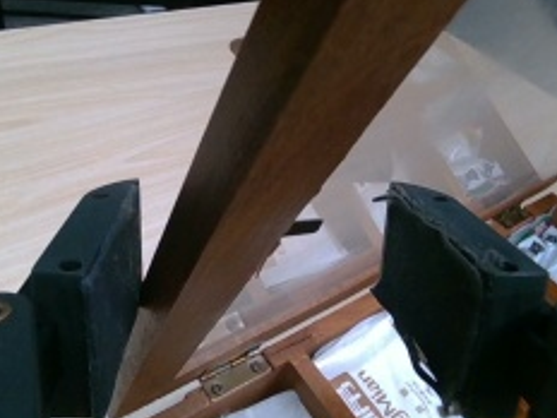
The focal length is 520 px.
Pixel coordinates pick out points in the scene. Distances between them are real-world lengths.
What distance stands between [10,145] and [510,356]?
28.5 centimetres

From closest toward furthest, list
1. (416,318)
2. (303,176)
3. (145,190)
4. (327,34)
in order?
(327,34)
(303,176)
(416,318)
(145,190)

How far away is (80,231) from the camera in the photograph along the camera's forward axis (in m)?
0.079

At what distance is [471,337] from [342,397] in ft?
0.403

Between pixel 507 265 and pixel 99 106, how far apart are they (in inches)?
12.00

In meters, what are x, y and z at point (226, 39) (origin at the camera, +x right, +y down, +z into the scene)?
(-0.045, -0.146, 0.444)

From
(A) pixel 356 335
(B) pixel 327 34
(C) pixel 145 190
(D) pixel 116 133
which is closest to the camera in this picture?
(B) pixel 327 34

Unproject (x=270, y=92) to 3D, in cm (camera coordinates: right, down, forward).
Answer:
(-0.1, -1.2, 5.5)

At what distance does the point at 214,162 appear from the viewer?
0.223 feet

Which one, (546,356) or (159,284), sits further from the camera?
(159,284)

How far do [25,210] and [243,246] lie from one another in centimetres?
21.6

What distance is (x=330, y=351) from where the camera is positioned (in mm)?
195

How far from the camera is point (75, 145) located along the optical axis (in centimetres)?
30.0

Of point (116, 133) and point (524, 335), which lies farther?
point (116, 133)

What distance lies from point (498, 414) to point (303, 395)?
0.101m

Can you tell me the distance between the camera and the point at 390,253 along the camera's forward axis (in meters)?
0.098

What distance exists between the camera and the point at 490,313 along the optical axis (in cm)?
7.5

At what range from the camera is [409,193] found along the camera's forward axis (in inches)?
3.86

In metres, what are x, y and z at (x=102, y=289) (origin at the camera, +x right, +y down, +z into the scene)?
(-0.025, 0.012, 0.073)

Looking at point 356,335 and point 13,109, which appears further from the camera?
point 13,109

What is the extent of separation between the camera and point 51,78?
1.120 ft

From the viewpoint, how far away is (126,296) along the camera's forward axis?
8.6 cm

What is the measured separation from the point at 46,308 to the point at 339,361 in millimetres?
147
